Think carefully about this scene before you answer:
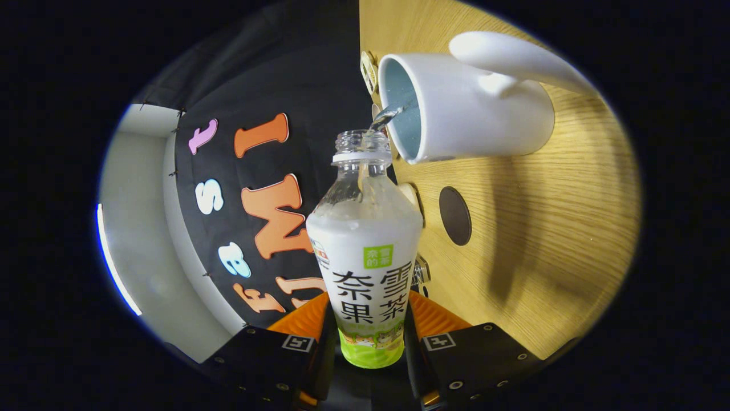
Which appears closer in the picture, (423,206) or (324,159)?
(423,206)

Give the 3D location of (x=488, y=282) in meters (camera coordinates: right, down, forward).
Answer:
(0.147, 0.098, 0.182)

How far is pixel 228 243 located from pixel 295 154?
2.006 feet

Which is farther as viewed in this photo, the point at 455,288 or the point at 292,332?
the point at 455,288

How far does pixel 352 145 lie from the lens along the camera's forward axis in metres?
0.084

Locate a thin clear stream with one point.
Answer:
[385,117]

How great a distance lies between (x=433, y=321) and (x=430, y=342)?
28 millimetres

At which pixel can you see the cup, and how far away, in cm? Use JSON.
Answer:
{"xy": [467, 108], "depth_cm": 4.6}

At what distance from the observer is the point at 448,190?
0.246 m

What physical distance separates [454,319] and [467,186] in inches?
6.55

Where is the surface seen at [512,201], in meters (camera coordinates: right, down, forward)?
(0.121, -0.011, 0.124)

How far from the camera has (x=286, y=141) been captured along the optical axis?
2.031 ft

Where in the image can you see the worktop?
(547,228)

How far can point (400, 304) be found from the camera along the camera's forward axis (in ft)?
0.309

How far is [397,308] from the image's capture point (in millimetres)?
94

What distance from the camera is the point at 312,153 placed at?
629 millimetres

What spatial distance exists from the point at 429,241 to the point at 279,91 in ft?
2.853

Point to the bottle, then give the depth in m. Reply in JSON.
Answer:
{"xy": [365, 251], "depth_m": 0.074}

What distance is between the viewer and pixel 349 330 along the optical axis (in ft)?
0.320

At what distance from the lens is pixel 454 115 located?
0.048 meters

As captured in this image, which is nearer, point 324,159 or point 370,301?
point 370,301

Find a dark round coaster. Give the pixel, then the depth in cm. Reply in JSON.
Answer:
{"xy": [455, 216], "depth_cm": 24.3}
